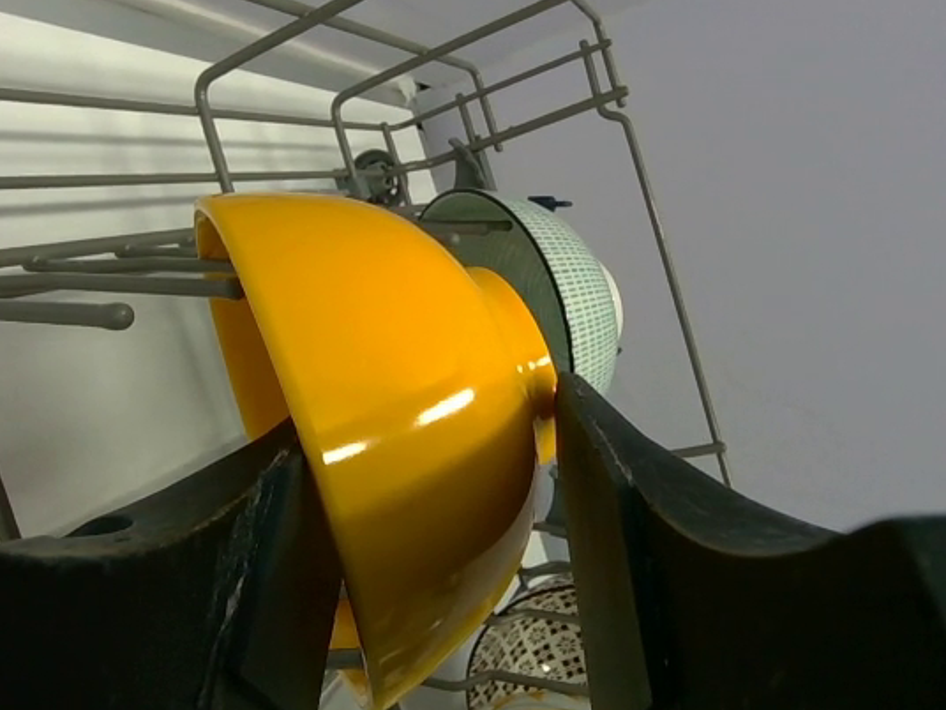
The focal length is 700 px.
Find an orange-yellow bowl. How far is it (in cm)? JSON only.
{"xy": [392, 401], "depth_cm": 11.3}
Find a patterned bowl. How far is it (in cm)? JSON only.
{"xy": [533, 657], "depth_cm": 35.1}
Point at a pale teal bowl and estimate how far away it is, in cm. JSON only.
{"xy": [583, 295], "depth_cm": 24.8}
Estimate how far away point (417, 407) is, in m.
0.12
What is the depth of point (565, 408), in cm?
13.0
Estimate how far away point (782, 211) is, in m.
0.49
